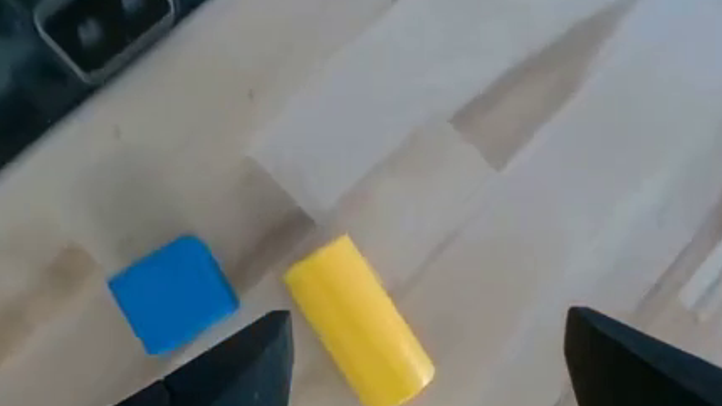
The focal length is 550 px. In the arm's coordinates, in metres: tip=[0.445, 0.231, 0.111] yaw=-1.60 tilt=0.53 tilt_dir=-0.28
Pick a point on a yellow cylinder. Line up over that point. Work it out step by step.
Yellow cylinder: at (375, 348)
Where the gripper would land: (378, 328)
Gap right in the picture ~ -0.001 m
Gap up in the picture ~ -0.007 m
Picture right, in the arm's axes = (cos(yaw), sin(yaw)) = (cos(-1.60), sin(-1.60)) = (-0.029, -1.000)
Picture up, in the arm's axes = (-sin(yaw), cos(yaw)) = (1.000, -0.029)
Move = gap right * picture right + gap up * picture up = -0.001 * (-0.029, -1.000) + (-0.007) * (1.000, -0.029) = (-0.007, 0.001) m
Goal = tip + move = (0.445, 0.231) + (-0.007, 0.001) = (0.438, 0.232) m
Length of the move = sqrt((-0.007)**2 + 0.001**2) = 0.007 m
Already lined up (within 0.02 m)? 0.007 < 0.02, so yes
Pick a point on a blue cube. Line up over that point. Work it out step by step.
Blue cube: at (173, 292)
Where the gripper would land: (378, 328)
Gap right in the picture ~ -0.068 m
Gap up in the picture ~ 0.011 m
Picture right, in the arm's axes = (cos(yaw), sin(yaw)) = (cos(-1.60), sin(-1.60)) = (-0.029, -1.000)
Picture up, in the arm's axes = (-sin(yaw), cos(yaw)) = (1.000, -0.029)
Move = gap right * picture right + gap up * picture up = -0.068 * (-0.029, -1.000) + 0.011 * (1.000, -0.029) = (0.013, 0.068) m
Goal = tip + move = (0.445, 0.231) + (0.013, 0.068) = (0.458, 0.299) m
Length of the move = sqrt(0.013**2 + 0.068**2) = 0.069 m
Already lined up (within 0.02 m)? 0.069 >= 0.02, so no
